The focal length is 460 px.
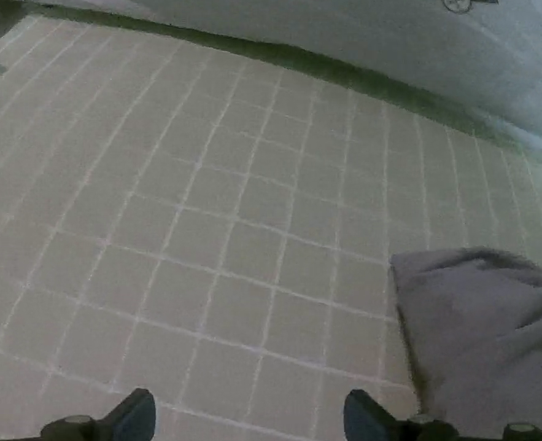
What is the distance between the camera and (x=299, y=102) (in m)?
0.438

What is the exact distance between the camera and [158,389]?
232 mm

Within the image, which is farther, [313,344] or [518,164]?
[518,164]

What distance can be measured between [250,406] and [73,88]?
1.060 ft

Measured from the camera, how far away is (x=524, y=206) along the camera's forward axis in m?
0.429

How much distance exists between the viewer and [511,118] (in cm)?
47.1

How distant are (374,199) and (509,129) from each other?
25.4 centimetres

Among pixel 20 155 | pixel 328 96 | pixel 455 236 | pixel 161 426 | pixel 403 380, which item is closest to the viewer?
pixel 161 426

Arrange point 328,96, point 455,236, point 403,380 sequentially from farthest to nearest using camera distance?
point 328,96 > point 455,236 > point 403,380

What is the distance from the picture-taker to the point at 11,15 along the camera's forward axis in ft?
1.553

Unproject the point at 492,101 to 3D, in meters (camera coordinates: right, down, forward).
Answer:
(0.242, -0.138, 0.453)

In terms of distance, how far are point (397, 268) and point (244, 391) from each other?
0.485 feet

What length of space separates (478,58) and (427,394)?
0.328m

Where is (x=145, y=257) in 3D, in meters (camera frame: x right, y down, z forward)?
(-0.080, 0.023, 0.286)

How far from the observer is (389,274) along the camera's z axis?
321 mm

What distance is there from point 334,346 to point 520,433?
194mm

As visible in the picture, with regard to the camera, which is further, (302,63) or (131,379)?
(302,63)

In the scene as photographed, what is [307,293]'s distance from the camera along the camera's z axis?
29.5 centimetres

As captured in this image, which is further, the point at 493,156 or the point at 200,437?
the point at 493,156

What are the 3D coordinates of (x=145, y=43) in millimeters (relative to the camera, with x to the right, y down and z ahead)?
(-132, -195, 461)

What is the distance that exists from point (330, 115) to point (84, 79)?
0.238 meters

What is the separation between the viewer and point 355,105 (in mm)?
457

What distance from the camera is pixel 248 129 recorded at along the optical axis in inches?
15.42
